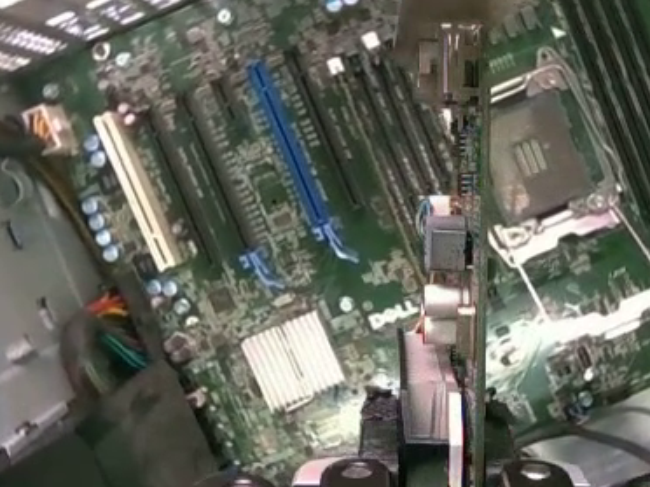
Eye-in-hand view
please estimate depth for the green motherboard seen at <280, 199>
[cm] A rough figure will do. ~37 cm
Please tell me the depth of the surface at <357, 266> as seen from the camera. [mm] ~370 mm
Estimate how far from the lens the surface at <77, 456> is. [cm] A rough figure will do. ~27 cm
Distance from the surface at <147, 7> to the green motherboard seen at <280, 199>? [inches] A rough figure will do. ~5 in
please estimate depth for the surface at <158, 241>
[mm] ~366 mm
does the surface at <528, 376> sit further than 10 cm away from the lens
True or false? True
